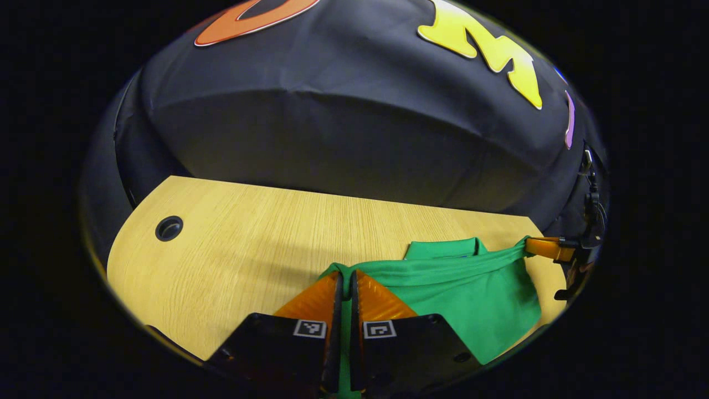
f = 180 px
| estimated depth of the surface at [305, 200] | 252 mm |
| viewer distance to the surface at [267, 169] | 250 mm |
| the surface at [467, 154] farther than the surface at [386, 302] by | 145 mm |
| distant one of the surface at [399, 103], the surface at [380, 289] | The surface at [399, 103] |
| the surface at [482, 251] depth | 215 mm |
